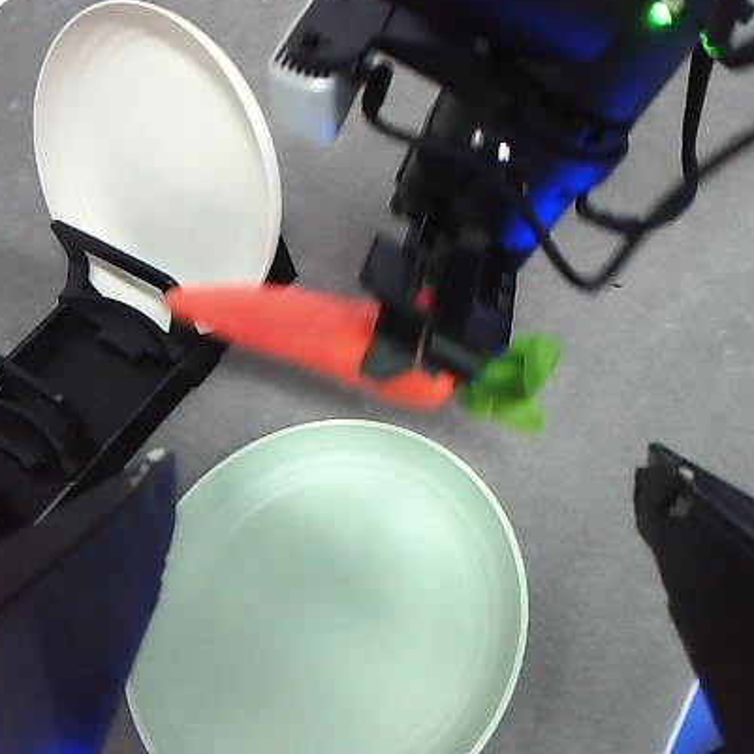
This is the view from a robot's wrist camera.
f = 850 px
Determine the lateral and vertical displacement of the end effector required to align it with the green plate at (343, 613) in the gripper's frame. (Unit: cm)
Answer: 3.3 cm left, 22.8 cm down
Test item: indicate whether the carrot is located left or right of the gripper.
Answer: left
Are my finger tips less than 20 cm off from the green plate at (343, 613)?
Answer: no
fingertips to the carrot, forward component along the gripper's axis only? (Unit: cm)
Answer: ~24.2 cm
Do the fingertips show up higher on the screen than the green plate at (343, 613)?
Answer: yes
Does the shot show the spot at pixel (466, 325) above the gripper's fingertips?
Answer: yes
